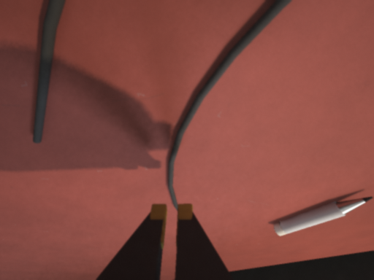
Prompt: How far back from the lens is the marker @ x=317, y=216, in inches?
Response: From where the picture was taken, the marker @ x=317, y=216 is about 6.6 inches away.

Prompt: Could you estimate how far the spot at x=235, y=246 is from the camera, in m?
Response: Along the camera's viewing axis, the spot at x=235, y=246 is 0.269 metres out.

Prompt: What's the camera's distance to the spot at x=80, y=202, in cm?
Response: The range from the camera to the spot at x=80, y=202 is 15.2 centimetres.

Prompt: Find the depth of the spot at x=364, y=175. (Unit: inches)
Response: The range from the camera to the spot at x=364, y=175 is 5.3 inches.

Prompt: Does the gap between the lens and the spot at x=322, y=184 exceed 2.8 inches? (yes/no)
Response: yes

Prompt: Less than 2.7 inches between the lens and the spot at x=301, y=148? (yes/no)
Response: no

